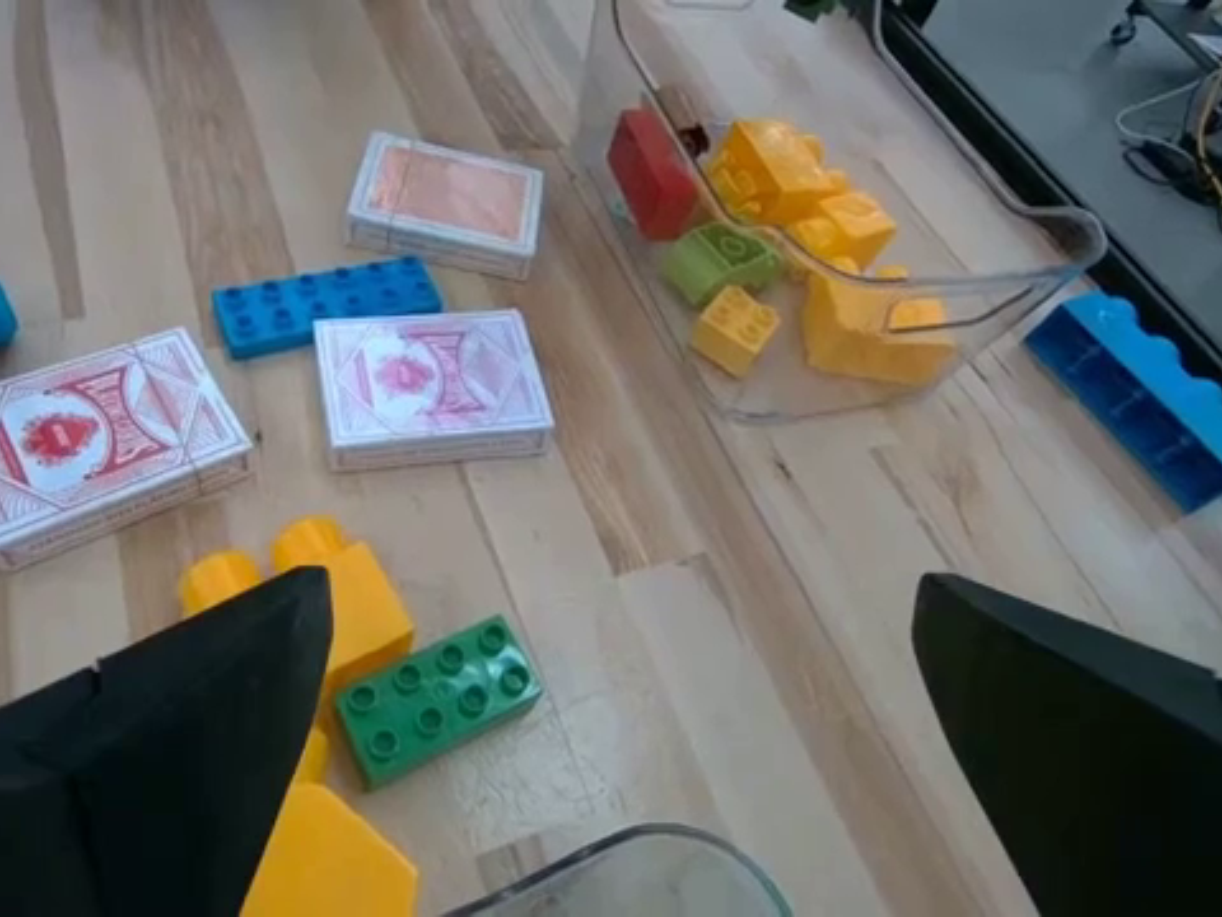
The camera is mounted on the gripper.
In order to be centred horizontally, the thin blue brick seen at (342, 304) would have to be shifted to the right.
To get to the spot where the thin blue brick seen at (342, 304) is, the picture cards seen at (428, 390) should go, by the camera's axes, 4.2 cm to the left, 4.1 cm up and 2.5 cm forward.
